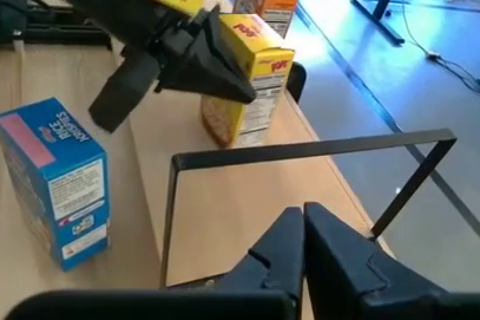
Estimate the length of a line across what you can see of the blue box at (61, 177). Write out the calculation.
Actual size ~ 13.2 cm
Edges: (38, 102), (87, 257)
Apparent size = sqrt((87 - 38)**2 + (257 - 102)**2) = 163 px
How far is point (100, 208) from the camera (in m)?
0.29
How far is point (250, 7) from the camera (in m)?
0.43
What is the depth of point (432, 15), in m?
3.60
